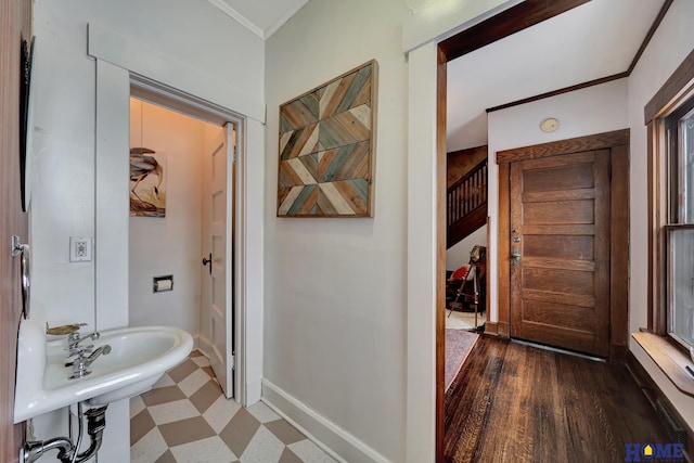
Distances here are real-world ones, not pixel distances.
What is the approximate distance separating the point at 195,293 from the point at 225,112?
1912mm

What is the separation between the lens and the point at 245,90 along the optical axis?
183 cm

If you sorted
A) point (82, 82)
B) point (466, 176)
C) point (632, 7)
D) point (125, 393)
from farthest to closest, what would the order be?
point (466, 176) → point (632, 7) → point (82, 82) → point (125, 393)

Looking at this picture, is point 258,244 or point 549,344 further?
point 549,344

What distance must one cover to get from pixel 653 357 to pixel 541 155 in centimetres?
193

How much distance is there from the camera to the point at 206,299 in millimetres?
2578

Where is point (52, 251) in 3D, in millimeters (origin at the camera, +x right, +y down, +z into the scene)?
(-1245, 83, 1118)

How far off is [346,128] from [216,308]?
1.78 m

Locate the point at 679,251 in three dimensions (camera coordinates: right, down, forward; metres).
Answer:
(2.10, 0.12, 1.67)

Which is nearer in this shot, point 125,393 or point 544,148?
point 125,393

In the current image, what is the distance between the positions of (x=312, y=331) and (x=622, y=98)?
328 centimetres

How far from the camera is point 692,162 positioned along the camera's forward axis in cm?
158

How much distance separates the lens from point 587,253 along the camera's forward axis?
2.51 m

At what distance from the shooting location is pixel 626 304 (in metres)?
2.32

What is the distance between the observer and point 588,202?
2.51 m

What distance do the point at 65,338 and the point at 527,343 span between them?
3.60m

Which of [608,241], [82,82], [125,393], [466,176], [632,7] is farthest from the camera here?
[466,176]

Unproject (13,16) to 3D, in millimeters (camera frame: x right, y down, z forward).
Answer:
(-731, -471, 580)

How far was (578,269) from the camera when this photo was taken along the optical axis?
2539 millimetres

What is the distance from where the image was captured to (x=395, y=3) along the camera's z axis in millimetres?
1243

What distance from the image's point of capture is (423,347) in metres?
1.10

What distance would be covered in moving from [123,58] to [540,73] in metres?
3.07
